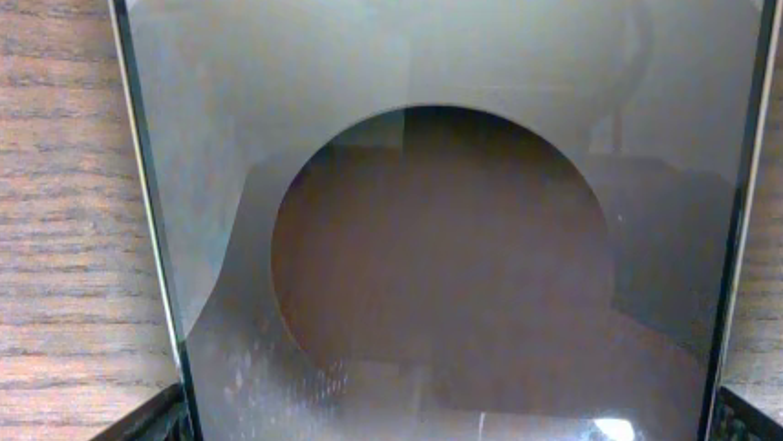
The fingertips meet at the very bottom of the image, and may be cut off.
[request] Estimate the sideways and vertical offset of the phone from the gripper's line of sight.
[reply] Aligning the claw with the phone in the gripper frame takes 1 millimetre left and 57 millimetres up.
